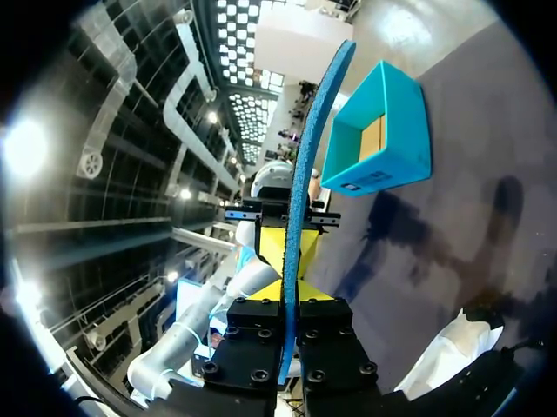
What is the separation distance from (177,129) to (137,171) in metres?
1.88

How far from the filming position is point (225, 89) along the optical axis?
594.0cm

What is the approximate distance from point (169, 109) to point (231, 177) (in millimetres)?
4504

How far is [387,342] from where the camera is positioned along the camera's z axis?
28.4cm

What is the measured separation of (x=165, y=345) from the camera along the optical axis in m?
0.29

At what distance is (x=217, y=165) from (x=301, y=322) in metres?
8.34

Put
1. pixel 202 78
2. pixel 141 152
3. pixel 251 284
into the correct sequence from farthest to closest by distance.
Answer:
pixel 202 78, pixel 141 152, pixel 251 284

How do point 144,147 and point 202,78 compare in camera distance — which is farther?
point 202,78

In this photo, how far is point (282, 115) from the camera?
21.460 ft

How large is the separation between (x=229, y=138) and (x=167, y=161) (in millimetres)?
3551

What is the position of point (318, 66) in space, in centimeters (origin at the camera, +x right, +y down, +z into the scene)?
(85.9, -448.7, 420.1)

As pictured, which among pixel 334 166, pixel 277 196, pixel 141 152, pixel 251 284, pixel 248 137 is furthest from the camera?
pixel 248 137

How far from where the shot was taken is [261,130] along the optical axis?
7549 mm

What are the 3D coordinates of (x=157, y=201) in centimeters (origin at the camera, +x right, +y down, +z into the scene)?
(-429.9, -37.8, 480.4)

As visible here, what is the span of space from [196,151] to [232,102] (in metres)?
2.75

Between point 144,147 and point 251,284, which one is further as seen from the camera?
point 144,147

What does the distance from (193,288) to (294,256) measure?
2130mm

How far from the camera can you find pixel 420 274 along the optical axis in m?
0.28

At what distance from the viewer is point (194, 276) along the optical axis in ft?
21.56

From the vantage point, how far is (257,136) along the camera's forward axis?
7768 millimetres

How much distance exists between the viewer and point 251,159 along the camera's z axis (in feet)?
26.74

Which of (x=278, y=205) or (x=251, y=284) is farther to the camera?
(x=251, y=284)

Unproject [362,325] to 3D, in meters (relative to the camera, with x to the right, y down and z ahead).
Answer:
(0.191, 0.297, 0.395)
